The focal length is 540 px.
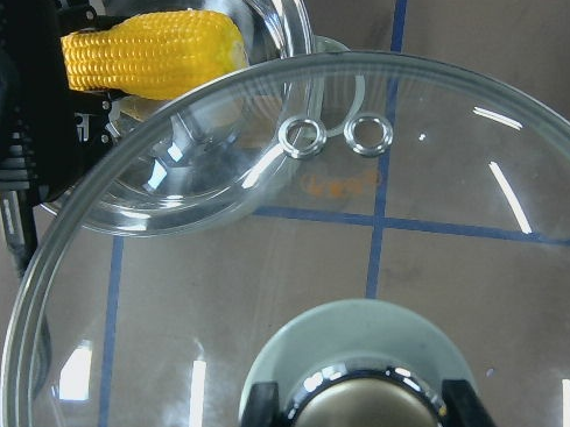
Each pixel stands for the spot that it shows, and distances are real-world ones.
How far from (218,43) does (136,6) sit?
18.3 cm

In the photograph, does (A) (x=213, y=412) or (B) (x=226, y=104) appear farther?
(A) (x=213, y=412)

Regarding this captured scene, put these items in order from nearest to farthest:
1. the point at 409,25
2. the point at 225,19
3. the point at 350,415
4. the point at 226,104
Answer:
the point at 350,415 < the point at 226,104 < the point at 225,19 < the point at 409,25

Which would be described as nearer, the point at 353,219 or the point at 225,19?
the point at 225,19

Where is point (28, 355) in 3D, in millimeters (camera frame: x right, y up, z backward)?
(-94, -52, -205)

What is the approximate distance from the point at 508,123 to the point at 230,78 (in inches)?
4.20

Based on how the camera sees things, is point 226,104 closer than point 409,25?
Yes

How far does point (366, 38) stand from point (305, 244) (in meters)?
0.197

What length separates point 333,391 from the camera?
13.3 cm

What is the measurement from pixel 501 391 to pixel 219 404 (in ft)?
0.918

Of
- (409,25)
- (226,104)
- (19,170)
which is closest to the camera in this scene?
(226,104)

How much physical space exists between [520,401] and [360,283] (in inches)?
7.50

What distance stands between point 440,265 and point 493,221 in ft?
0.204

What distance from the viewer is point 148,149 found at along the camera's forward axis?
212mm

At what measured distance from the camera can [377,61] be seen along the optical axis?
0.195 m

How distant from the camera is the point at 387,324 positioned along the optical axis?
0.157m

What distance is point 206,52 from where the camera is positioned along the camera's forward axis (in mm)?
307

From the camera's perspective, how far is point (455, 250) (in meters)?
0.483

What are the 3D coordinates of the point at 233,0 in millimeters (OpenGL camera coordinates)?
(-42, 174, -441)

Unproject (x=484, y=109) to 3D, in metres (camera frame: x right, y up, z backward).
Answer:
(0.076, 0.039, -0.200)

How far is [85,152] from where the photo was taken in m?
0.301

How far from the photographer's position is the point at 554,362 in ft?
1.560

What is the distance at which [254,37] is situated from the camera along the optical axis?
0.445 metres
